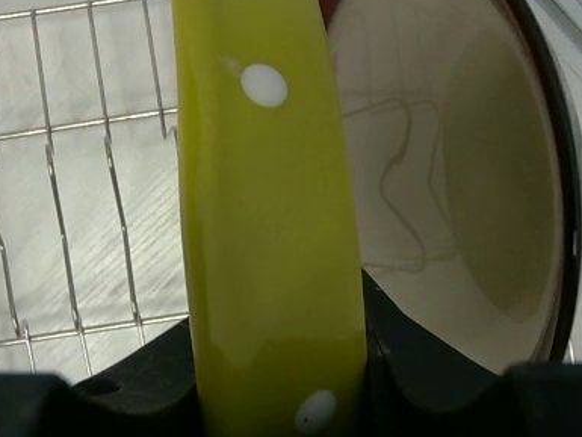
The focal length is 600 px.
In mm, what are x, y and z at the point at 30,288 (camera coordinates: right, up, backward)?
(-148, -39, -342)

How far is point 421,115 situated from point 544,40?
0.072m

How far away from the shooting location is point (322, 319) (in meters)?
0.084

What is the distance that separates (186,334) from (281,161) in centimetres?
3.4

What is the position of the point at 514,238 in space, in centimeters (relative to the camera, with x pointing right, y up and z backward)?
(6.3, -0.5, -16.6)

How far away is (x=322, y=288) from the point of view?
0.084m

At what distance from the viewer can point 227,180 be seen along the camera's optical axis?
0.263 feet

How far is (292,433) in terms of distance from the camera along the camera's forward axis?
0.267 ft

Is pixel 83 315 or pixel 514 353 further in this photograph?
pixel 83 315

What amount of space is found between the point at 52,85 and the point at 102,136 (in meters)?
0.040

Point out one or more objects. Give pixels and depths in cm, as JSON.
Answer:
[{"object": "racked red-rimmed plate", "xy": [457, 136], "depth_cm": 18.8}, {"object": "yellow-green plate", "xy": [262, 182], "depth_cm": 8.2}]

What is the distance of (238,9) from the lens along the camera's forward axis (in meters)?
0.086

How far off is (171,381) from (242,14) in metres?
0.052

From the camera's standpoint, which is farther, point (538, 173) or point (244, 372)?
point (538, 173)

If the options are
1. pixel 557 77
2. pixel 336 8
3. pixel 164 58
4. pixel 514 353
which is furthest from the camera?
pixel 164 58

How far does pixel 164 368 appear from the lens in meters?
0.084

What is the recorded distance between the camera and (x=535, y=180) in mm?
153

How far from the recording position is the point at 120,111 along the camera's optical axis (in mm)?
334
